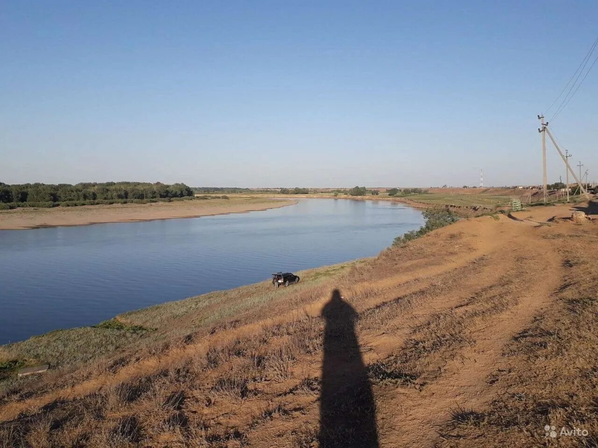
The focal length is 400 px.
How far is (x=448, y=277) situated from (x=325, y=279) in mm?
7055

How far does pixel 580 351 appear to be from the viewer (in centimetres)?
577

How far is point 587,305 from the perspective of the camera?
765 cm

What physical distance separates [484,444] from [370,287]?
10221 millimetres

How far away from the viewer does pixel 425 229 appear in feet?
92.0

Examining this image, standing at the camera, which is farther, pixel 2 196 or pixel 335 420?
pixel 2 196

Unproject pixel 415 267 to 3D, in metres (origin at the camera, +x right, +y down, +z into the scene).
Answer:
(4.85, 1.81, 16.70)

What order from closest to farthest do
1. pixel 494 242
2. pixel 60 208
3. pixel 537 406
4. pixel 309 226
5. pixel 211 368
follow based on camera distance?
pixel 537 406
pixel 211 368
pixel 494 242
pixel 309 226
pixel 60 208

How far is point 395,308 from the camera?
1016cm

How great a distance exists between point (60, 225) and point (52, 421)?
61.5m

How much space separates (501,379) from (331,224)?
56985 millimetres

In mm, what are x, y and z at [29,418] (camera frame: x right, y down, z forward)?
(-4305, 3118, 6391)

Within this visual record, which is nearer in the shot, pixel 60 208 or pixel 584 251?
pixel 584 251

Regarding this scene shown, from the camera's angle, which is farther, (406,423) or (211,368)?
(211,368)

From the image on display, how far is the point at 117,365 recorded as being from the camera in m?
9.31

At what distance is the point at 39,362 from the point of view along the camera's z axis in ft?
40.4

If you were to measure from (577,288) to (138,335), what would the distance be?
13470 millimetres

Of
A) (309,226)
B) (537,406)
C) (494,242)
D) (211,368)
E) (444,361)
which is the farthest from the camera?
(309,226)

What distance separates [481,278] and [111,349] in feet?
39.2

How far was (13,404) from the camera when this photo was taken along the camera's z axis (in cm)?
761

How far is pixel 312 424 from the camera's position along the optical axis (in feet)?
17.3

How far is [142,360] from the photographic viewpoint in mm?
9305

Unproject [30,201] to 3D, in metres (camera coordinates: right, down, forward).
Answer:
(-50.60, -4.18, 75.38)
